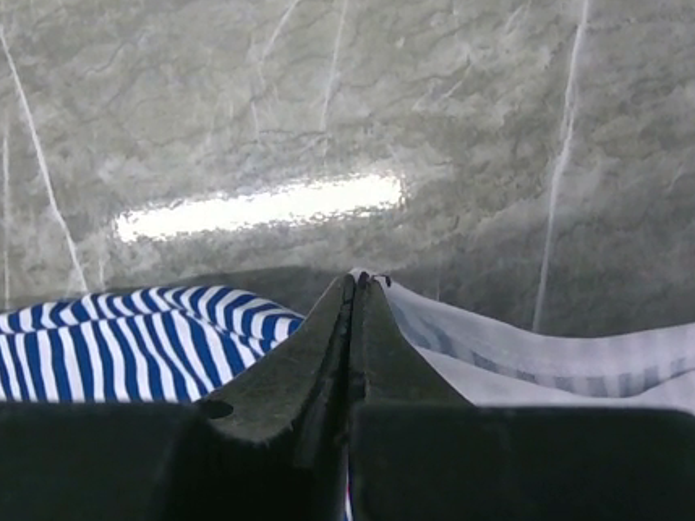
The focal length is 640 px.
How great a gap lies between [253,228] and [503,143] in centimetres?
8.9

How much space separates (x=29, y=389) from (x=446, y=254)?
0.170 meters

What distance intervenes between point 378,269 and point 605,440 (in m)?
0.180

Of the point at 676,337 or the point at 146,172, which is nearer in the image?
the point at 676,337

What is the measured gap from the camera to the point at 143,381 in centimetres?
23.9

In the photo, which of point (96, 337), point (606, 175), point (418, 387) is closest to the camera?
point (418, 387)

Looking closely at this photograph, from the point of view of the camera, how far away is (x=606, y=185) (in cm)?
18.9

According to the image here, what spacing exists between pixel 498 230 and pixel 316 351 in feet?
0.381

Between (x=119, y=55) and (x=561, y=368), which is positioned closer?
(x=561, y=368)

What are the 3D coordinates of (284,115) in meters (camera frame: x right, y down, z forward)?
(-0.021, -0.049, 0.213)

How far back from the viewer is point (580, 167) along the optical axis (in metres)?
0.190

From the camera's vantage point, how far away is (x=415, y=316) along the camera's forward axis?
208 mm

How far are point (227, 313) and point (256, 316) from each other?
12 mm

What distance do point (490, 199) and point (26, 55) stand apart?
0.177 metres

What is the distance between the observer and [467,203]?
201mm

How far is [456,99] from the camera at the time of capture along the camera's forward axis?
0.197m

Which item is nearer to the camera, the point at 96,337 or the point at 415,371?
the point at 415,371

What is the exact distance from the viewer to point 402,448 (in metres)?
0.033

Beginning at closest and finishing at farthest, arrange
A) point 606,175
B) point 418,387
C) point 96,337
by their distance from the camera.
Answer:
point 418,387, point 606,175, point 96,337

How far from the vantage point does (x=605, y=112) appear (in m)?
0.186

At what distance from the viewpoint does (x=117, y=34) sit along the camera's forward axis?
0.224 m

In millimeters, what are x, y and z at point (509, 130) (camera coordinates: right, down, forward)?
(51, -41, 194)

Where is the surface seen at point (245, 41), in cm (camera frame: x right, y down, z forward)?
(-3.4, -7.4, 21.2)
